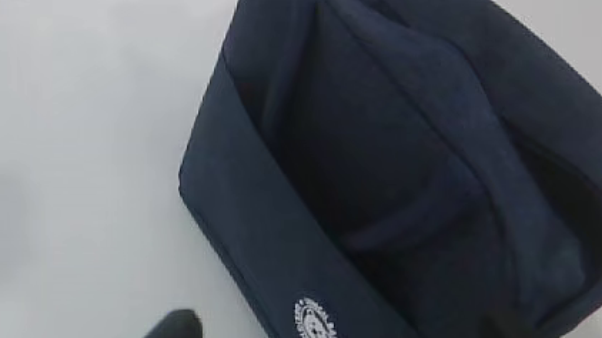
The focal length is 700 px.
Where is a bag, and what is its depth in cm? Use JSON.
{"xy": [401, 169], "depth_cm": 27.7}
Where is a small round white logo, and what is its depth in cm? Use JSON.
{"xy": [313, 321], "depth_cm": 34.9}
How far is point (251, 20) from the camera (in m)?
0.319
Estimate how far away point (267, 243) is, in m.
0.359
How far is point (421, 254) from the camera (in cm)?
28.3
